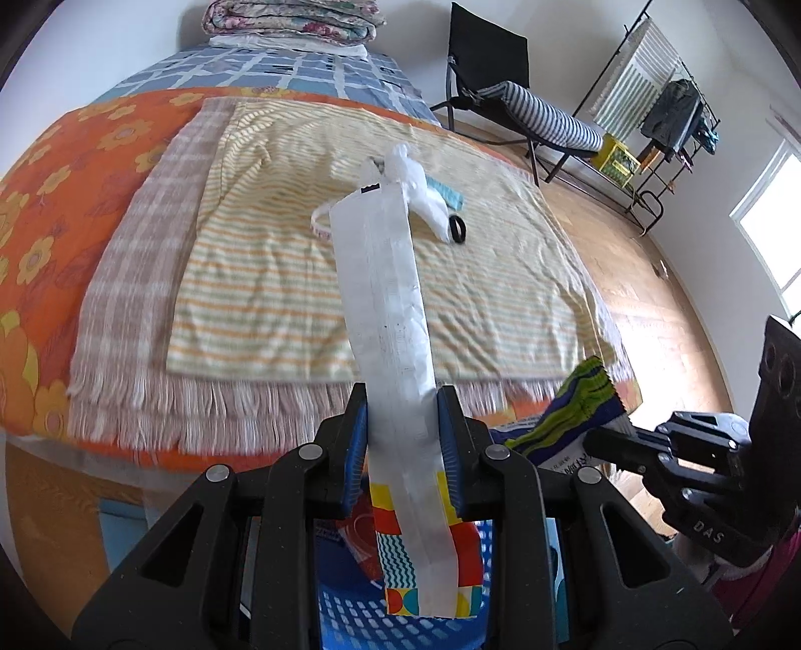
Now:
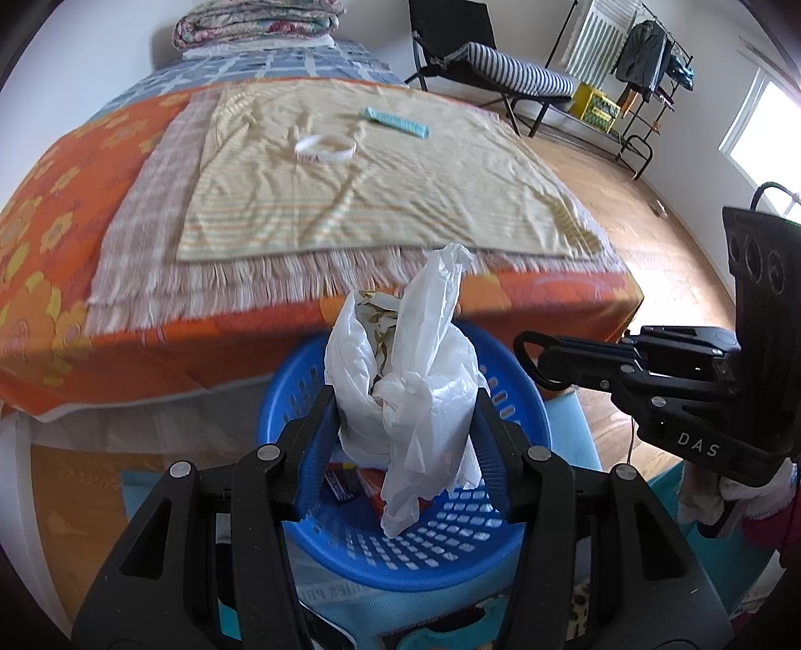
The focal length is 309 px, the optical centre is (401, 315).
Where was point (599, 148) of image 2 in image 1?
[611, 199]
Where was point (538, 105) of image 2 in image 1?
[562, 153]
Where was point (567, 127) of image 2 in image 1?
[583, 174]
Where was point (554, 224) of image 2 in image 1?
[575, 333]
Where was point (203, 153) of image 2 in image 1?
[203, 198]
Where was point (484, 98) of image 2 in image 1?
[508, 135]
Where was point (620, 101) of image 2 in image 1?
[640, 156]
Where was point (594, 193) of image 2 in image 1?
[601, 251]
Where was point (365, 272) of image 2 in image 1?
hidden
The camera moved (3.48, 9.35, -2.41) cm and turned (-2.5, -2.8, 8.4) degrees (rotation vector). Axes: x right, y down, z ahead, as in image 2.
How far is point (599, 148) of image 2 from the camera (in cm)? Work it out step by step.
In image 1: (611, 199)
Lens distortion: too large to triangulate
Depth by eye ~ 206.7 cm
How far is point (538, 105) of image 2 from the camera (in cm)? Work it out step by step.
In image 1: (562, 153)
Lens distortion: too large to triangulate
Depth by eye ~ 167.1 cm
